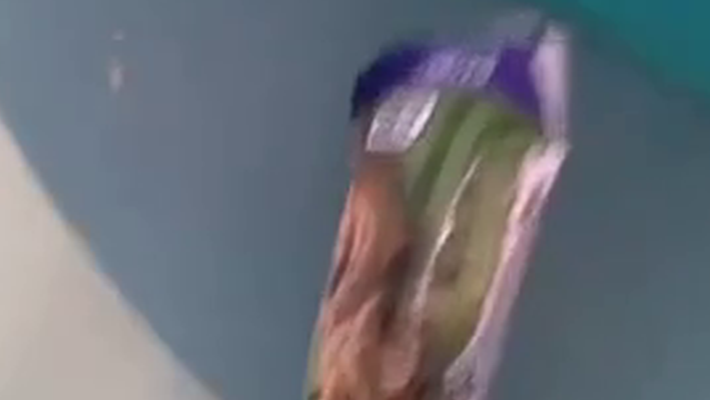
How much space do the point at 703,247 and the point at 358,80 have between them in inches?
2.36

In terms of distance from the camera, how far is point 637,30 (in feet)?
0.435

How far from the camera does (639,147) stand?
0.441 feet

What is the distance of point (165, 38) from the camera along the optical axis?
0.136m

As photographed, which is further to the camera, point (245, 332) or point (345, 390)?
point (245, 332)

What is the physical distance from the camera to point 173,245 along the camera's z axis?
0.447ft

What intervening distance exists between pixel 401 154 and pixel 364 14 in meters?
0.034

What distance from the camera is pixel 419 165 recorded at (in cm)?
10.9

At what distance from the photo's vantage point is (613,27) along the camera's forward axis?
0.436 feet

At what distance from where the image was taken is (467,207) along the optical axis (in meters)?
0.108

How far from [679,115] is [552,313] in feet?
0.118

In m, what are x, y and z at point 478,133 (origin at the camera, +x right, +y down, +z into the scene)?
(0.015, -0.008, 0.109)

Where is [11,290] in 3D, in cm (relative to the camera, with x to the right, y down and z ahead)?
(-5.5, 1.5, 13.6)

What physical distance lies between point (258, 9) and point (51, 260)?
0.051m

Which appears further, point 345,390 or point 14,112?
point 14,112

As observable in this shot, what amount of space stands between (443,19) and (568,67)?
2.0 cm

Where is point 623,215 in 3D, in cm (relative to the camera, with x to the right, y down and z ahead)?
(4.2, 0.3, 13.5)

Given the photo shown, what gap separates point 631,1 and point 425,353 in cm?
6.4

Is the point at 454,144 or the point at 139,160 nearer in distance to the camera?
the point at 454,144

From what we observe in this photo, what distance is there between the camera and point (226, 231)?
0.447ft

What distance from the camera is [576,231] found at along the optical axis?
0.443 ft
